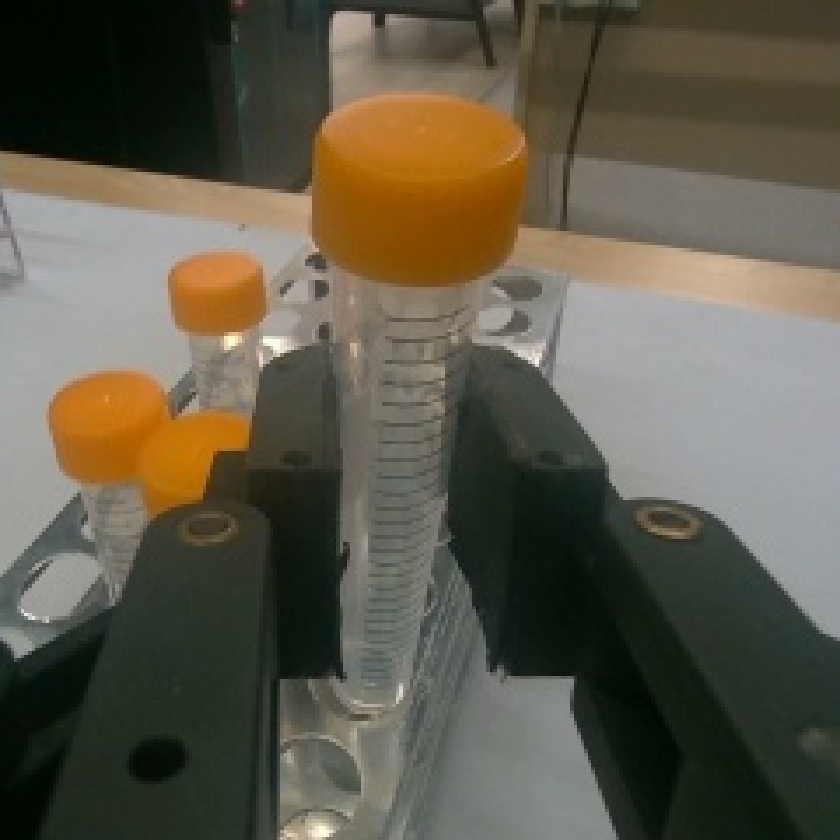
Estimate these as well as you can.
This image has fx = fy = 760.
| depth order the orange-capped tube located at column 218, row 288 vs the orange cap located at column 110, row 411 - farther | orange-capped tube |
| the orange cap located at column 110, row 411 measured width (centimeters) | 1.8 |
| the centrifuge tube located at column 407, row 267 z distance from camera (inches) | 2.7 |
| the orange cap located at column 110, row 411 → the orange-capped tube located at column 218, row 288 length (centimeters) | 4.3 |
